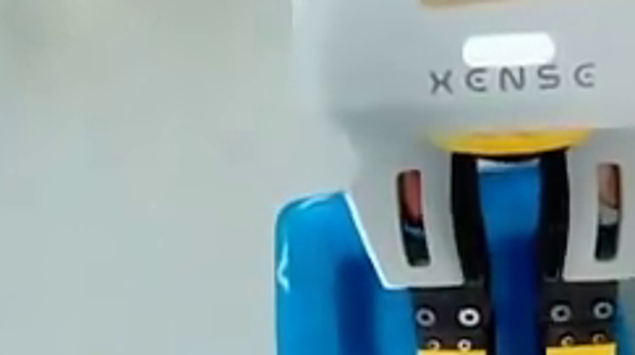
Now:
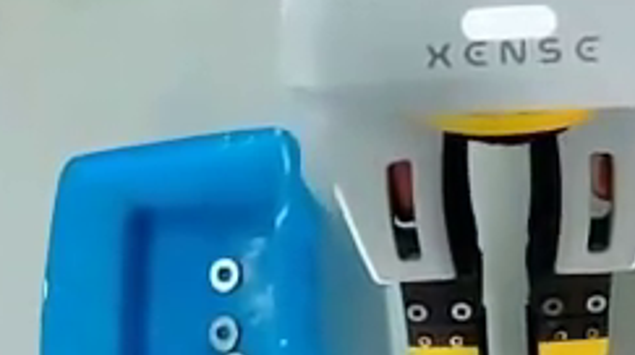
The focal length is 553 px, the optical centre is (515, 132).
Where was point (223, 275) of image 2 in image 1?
hidden
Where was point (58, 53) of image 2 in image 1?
[190, 83]
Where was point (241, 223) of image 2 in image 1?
hidden
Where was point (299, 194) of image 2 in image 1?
hidden
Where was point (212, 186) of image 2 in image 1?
hidden
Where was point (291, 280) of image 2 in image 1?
hidden
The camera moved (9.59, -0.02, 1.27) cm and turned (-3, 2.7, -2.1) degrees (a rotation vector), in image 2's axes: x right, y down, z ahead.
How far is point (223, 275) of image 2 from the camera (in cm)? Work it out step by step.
In image 1: hidden, so can't triangulate
Depth by eye ~ 21.9 cm
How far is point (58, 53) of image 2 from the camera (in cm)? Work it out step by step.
In image 1: (190, 83)
Lens distortion: too large to triangulate
Depth by eye ~ 28.1 cm
